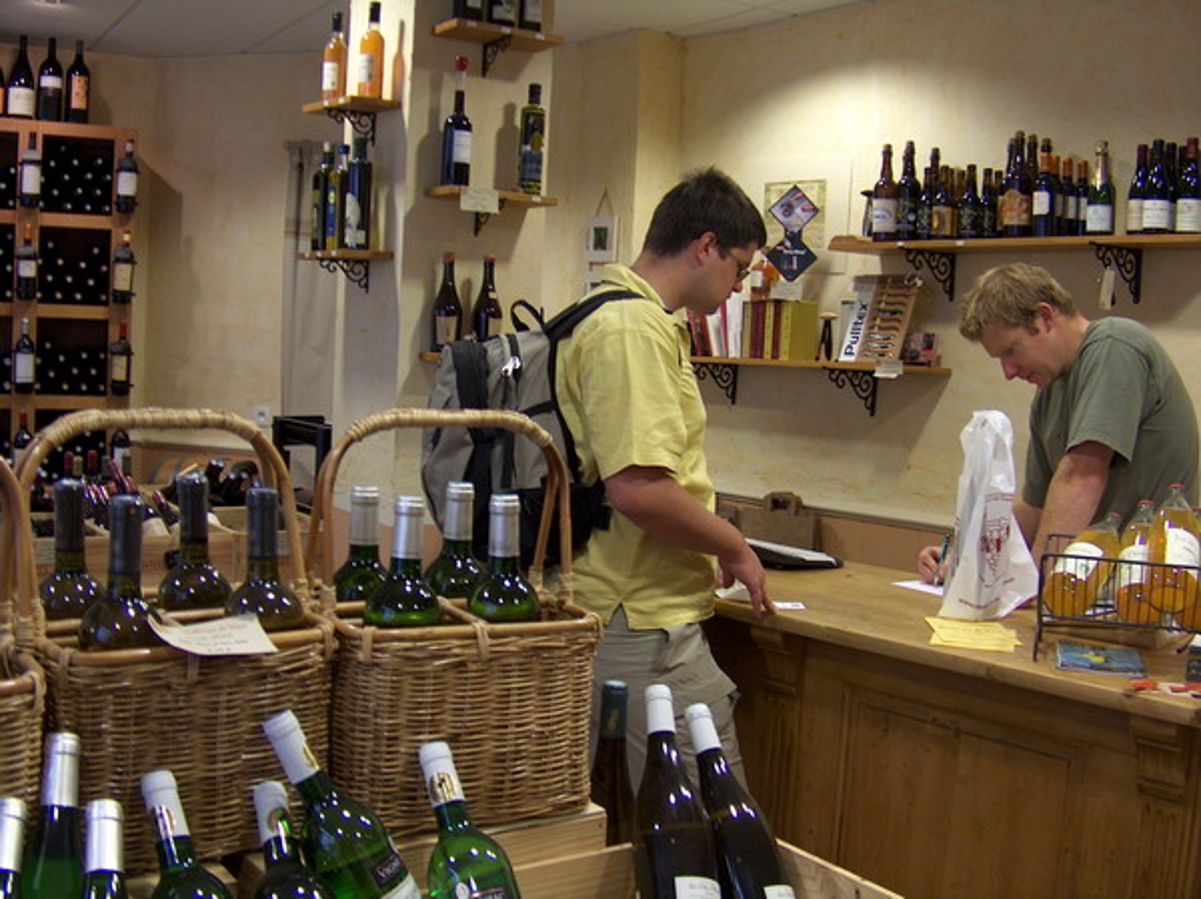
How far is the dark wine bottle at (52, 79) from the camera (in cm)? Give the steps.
Edge pixels: (51, 37), (51, 121)
Physical size ≈ 33.8 cm
Size in the image = 121 - 37 = 84 px
Focal length ≈ 1280 px
Distance = focal length * physical size / size in the image = 1280 * 33.8 / 84 = 515.0 cm
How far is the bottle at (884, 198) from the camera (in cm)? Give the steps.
Edge pixels: (887, 143), (883, 241)
Physical size ≈ 31.1 cm
Size in the image = sqrt((887 - 883)^2 + (241 - 143)^2) = 98 px
Distance = focal length * physical size / size in the image = 1280 * 31.1 / 98 = 406.2 cm
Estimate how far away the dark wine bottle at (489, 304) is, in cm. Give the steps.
Edge pixels: (487, 257), (487, 339)
Physical size ≈ 24.6 cm
Size in the image = 339 - 257 = 82 px
Distance = focal length * physical size / size in the image = 1280 * 24.6 / 82 = 384.0 cm
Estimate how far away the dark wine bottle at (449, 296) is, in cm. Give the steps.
Edge pixels: (447, 253), (447, 344)
Physical size ≈ 27.0 cm
Size in the image = 344 - 253 = 91 px
Distance = focal length * physical size / size in the image = 1280 * 27.0 / 91 = 379.8 cm
